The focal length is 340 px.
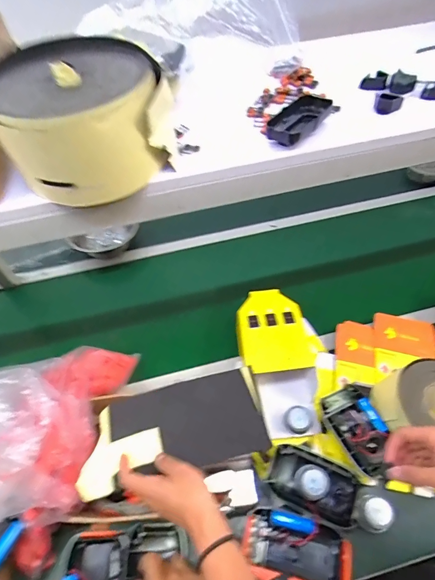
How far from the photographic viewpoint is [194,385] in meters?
0.631

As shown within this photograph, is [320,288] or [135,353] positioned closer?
[135,353]

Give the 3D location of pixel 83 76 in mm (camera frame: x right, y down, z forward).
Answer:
(-151, -242, 388)

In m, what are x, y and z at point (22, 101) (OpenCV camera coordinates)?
(-0.208, -0.201, 0.366)

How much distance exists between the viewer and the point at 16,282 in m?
1.017

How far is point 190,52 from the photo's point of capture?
1.893 ft

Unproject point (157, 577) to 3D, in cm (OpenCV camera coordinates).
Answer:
(-8.5, 40.9, 48.7)

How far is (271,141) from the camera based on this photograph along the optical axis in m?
0.464

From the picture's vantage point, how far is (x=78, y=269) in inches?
41.89

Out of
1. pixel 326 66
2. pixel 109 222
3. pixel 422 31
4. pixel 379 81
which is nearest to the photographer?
pixel 109 222

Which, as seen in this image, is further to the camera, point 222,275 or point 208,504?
point 222,275

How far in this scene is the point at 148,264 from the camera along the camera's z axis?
42.82 inches

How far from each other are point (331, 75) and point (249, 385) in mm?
737

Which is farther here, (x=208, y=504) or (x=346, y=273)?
(x=346, y=273)

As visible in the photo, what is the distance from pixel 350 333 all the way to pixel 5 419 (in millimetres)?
709

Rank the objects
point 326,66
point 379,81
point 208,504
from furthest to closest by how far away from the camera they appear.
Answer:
point 326,66 > point 379,81 > point 208,504

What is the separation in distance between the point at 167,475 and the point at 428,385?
48.9cm

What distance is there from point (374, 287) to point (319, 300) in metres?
0.161

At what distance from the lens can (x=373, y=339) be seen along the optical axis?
788 mm

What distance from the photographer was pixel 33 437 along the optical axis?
56.9 cm

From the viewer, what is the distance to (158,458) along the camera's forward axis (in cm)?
49.5

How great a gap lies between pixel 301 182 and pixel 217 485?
0.493 metres

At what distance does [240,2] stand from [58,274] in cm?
84.1
